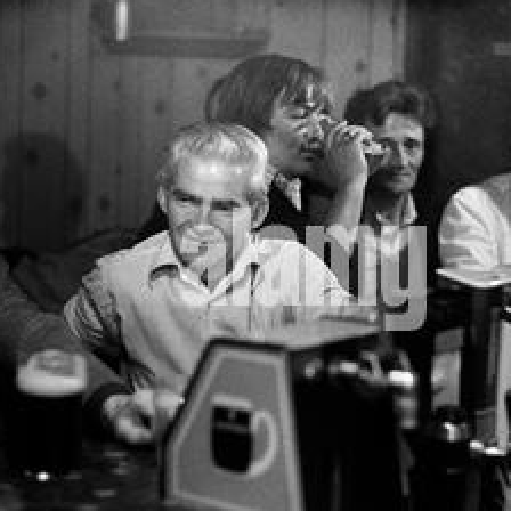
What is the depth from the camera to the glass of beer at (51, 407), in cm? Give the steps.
Opposite edges: (47, 349), (47, 480)
True size parallel to the image plane ≈ 16.8 cm
Size in the image = 480 - 349 = 131 px
Focal length ≈ 1250 px
Depth = focal length × true size / size in the image = 1250 × 16.8 / 131 = 160.3 cm
